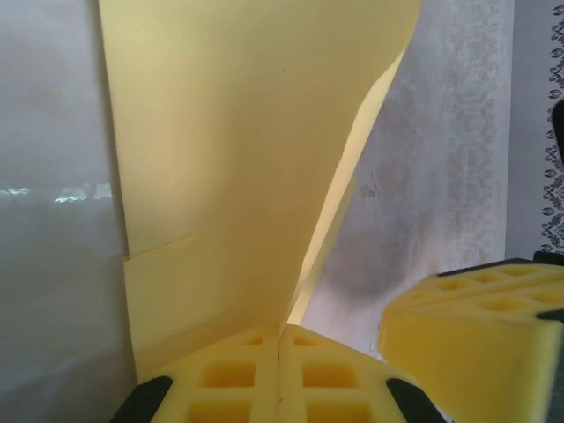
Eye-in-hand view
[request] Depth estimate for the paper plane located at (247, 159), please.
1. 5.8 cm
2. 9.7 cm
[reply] 2
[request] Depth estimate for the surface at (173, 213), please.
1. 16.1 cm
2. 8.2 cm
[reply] 2
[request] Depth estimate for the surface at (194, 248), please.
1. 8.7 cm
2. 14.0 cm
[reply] 1
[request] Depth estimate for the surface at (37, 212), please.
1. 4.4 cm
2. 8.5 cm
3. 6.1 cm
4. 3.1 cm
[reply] 3
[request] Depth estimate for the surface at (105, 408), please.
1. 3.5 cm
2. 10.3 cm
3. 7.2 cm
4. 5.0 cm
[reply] 3
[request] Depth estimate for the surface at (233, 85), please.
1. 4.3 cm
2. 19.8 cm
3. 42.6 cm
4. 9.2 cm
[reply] 4
